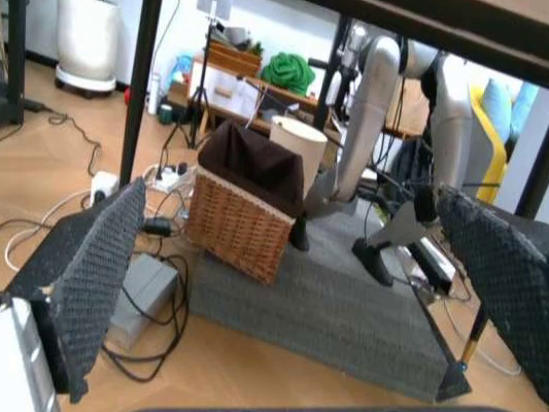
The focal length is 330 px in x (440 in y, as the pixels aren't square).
Distance of the wicker basket from the lens? A rough figure will do. Use a full sentence. Answer: The range from the camera to the wicker basket is 988 mm.
Estimate the physical length of the wicker basket from the picture. A rough figure will do. Use a full sentence. Answer: The maximum extent of the wicker basket is roughly 291 mm.
